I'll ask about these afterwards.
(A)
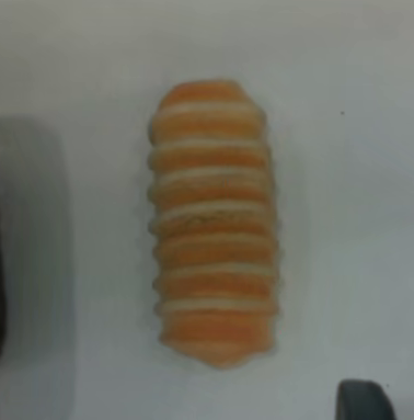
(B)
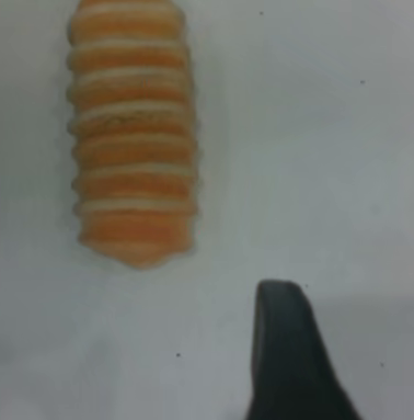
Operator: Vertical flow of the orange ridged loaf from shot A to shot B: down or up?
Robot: up
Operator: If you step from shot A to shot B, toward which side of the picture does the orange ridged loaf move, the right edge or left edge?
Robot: left edge
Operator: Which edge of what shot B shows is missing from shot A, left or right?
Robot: right
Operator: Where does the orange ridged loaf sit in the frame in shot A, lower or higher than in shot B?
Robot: lower
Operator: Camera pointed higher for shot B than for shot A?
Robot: no
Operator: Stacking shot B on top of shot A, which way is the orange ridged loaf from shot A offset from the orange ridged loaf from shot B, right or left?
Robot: right
